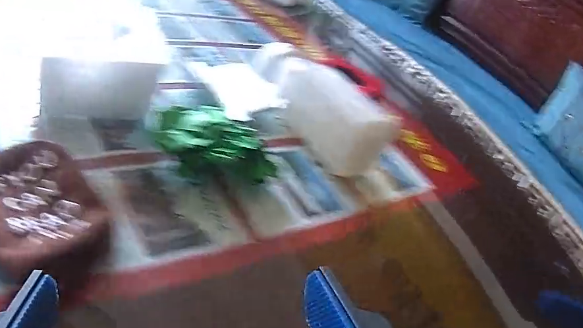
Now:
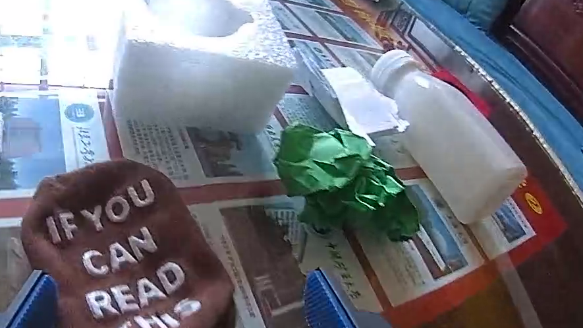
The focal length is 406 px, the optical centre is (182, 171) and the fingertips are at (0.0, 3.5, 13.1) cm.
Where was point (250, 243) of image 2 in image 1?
[134, 193]
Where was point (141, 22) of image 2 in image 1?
[58, 43]
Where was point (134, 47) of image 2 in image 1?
[45, 62]
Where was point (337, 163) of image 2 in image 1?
[199, 129]
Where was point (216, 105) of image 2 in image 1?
[104, 98]
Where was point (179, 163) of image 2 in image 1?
[85, 143]
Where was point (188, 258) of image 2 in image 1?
[78, 198]
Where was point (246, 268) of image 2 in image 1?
[127, 208]
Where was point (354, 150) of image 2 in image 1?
[214, 119]
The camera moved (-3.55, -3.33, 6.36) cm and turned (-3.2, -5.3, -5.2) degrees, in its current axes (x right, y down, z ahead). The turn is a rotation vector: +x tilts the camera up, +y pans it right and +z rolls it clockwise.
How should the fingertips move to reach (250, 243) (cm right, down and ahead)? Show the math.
Same point in image 1: (134, 193)
Lens distortion: small
Corrected for the turn = (134, 193) rotated by (3.2, 5.3, 5.2) degrees = (171, 168)
Shift in x = 171 - 250 = -79 px
Pixels from centre = 171 - 182 = -11 px
Depth = (focal length * move right - pixels from centre * move ahead) / shift = (406 * (-3.55) - (-11) * 6.36) / (-79) = (-1441.3 - (-69.96)) / (-79) = -1371.34 / (-79) = 17.4 cm
Right of the camera = (x - centre x) * depth / focal length = (250 - 182) * 17.4 / 406 = 2.9 cm
Down from the camera = (y - centre y) * depth / focal length = (243 - 171) * 17.4 / 406 = 3.1 cm
Offset = (right, down, depth) - fingertips = (2.9, 3.1, 17.4) - (0.0, 3.5, 13.1) = (2.9, -0.4, 4.3) cm
Between the fingers? no
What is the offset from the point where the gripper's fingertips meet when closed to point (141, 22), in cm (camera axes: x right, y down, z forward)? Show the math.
Same point in image 1: (58, 43)
Lens distortion: too large to triangulate
Depth by eye ~ 18.0 cm
Right of the camera ~ -1.9 cm
Down from the camera ~ -6.9 cm
Offset = (right, down, depth) - fingertips = (-1.9, -6.9, 18.0) - (0.0, 3.5, 13.1) = (-1.9, -10.4, 4.9) cm
Between the fingers? no
